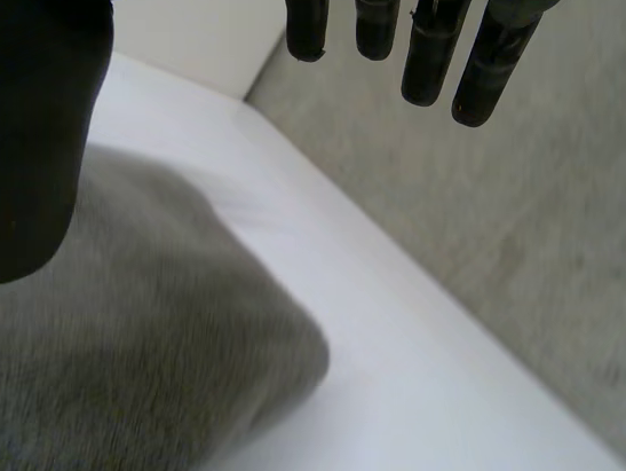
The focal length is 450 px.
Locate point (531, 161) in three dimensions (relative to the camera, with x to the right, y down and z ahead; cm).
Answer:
(30.2, -10.3, 63.6)

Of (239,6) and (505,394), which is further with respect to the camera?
(239,6)

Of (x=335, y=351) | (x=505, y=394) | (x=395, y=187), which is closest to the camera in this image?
(x=335, y=351)

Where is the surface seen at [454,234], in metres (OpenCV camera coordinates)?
(0.213, -0.002, 0.693)

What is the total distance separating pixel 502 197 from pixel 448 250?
110mm

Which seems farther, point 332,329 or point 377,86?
point 377,86

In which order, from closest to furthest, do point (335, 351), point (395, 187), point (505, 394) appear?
point (335, 351)
point (505, 394)
point (395, 187)

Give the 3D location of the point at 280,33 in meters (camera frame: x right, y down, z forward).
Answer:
(-0.065, -0.409, 0.896)

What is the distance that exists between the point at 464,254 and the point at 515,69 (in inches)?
10.89

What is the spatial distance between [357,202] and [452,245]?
0.587 ft

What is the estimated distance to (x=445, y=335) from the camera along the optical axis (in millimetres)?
564

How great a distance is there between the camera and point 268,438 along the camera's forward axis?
0.280m

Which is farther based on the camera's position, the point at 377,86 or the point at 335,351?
the point at 377,86

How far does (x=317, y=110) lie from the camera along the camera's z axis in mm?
851

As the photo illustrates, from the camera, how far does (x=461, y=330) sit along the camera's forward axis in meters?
0.605

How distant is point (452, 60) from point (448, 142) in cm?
12.9

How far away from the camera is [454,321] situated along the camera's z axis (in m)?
0.618

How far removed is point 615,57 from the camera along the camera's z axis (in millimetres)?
584

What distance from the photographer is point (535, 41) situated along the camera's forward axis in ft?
2.088

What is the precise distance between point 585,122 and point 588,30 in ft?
0.402

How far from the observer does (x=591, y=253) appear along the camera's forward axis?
59.2 cm

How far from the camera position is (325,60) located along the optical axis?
2.772ft

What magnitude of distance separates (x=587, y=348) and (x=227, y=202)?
1.597 ft
